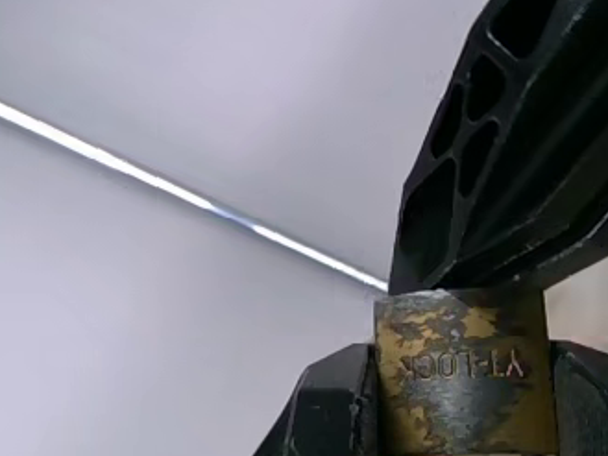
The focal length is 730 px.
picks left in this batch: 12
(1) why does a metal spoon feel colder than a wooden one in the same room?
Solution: Metal conducts heat away from your hand faster than wood does.
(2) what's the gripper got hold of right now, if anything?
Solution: a worn padlock
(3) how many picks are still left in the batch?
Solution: 12 picks
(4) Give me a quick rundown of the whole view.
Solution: A black gripper comes in from the right and bottom of the frame, with a scuffed, lettered padlock body between its fingers. Behind it are plain pale grey surfaces, split by a bright white line running diagonally down to the right. Nothing else is clearly visible apart from a bit of beige at the right edge.
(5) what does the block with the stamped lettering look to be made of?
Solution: metal, with a worn brassy finish
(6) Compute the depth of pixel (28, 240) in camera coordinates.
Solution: 92.3 cm
